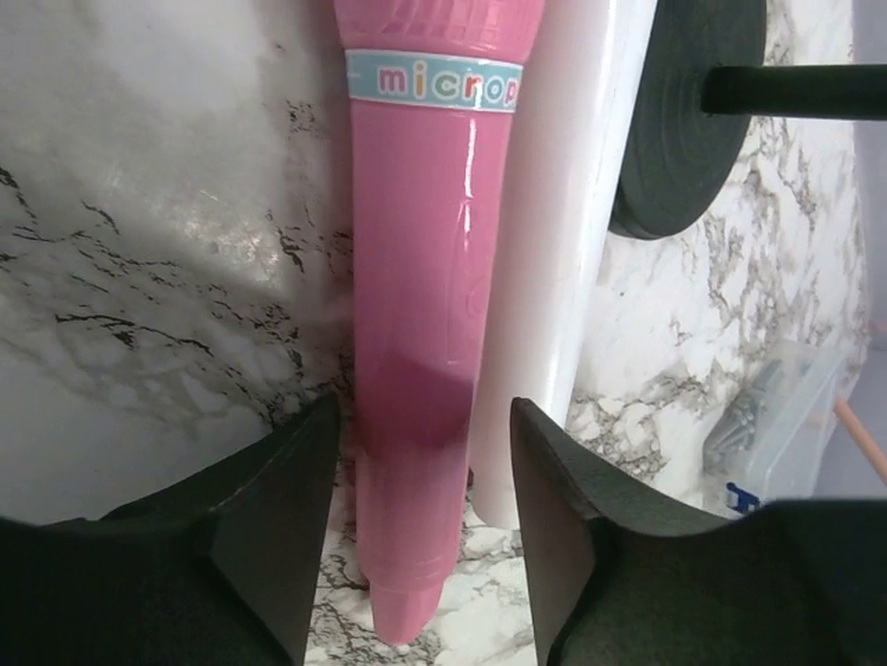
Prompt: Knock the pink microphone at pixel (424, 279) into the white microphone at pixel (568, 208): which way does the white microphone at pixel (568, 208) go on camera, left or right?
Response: right

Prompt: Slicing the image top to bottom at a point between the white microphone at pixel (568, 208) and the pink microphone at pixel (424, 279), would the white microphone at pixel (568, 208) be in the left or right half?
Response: right

